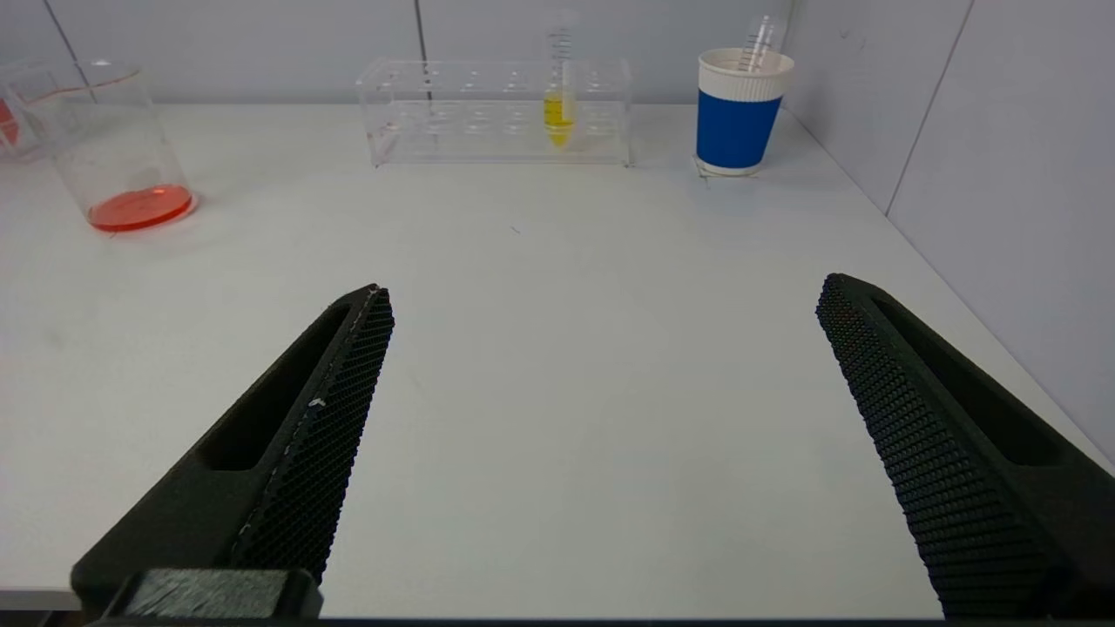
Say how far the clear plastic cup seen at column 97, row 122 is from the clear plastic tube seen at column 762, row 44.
That's roughly 62.4 cm.
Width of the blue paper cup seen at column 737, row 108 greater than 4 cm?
Yep
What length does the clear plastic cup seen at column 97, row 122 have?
My estimate is 12.6 cm.
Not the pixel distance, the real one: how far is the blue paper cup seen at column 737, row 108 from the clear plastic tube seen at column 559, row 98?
That's roughly 15.0 cm.
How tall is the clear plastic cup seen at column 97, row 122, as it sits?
It stands 10.4 cm high.
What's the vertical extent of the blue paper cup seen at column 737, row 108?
It stands 8.9 cm high.
